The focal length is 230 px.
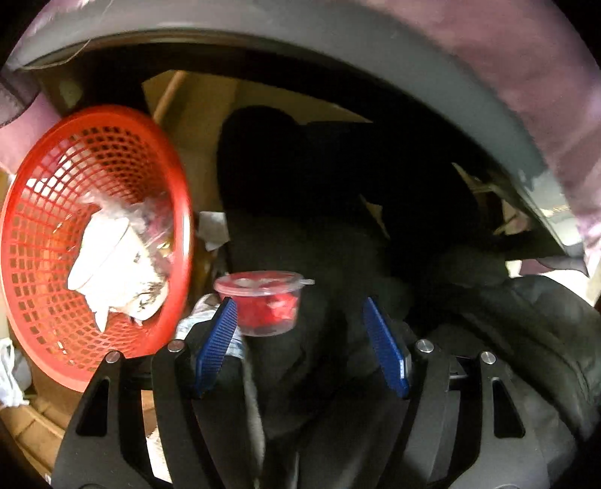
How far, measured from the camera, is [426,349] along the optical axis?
6.5 centimetres

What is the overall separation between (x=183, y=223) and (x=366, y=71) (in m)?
0.12

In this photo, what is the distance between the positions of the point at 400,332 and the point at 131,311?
213mm

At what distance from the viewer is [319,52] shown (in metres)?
0.06

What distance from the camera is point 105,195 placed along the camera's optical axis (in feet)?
0.52

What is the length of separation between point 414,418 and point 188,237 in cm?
13.3

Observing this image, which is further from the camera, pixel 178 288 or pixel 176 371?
pixel 178 288

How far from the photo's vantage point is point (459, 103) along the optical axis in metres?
0.07

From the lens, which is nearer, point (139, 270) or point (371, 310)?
point (371, 310)

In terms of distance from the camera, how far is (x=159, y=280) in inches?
7.03

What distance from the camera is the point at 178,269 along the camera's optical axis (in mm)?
119

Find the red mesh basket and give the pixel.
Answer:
(41,263)

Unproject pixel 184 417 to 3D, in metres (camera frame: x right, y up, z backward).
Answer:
(-0.030, -0.045, -0.041)

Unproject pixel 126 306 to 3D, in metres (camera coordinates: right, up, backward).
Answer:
(-0.156, -0.058, -0.157)

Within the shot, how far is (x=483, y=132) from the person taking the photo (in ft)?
0.25

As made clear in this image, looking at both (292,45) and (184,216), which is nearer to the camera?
(292,45)

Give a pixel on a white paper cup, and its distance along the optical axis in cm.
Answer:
(109, 260), 15.0 cm

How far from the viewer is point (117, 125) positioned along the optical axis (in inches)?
4.26

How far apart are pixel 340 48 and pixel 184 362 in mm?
116
